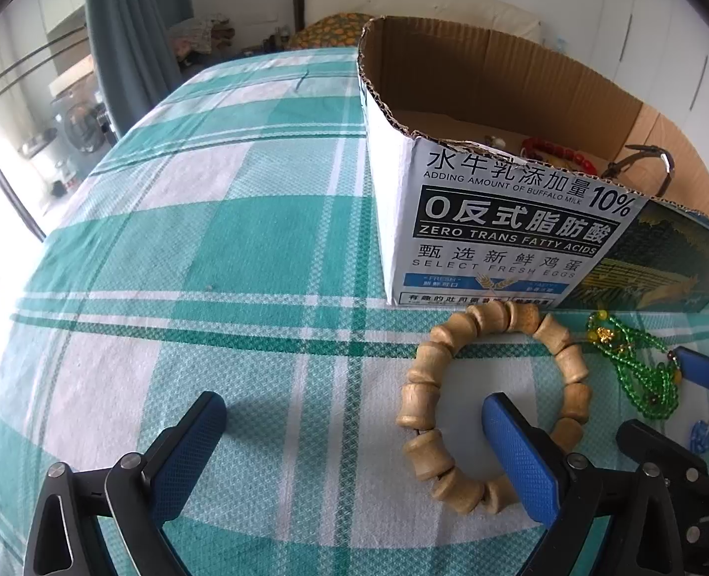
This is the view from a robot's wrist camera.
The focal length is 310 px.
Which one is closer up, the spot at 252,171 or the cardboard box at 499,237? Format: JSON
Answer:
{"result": "cardboard box at 499,237"}
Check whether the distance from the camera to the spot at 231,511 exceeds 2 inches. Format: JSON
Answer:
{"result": true}
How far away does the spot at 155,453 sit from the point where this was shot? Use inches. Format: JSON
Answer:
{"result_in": 2.5}
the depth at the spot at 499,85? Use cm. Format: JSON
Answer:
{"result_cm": 20.1}
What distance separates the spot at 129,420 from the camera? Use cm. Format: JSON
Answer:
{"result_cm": 10.0}
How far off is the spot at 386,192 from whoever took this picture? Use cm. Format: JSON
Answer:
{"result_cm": 9.9}
